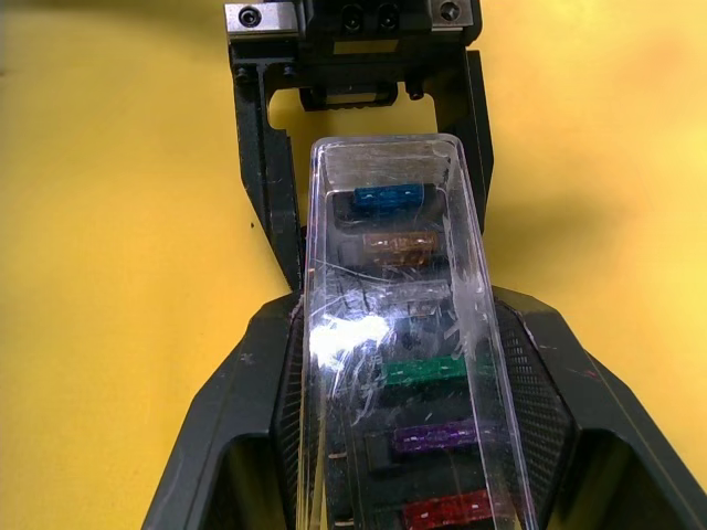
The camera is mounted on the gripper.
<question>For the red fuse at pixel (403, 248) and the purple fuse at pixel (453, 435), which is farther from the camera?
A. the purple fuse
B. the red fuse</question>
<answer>B</answer>
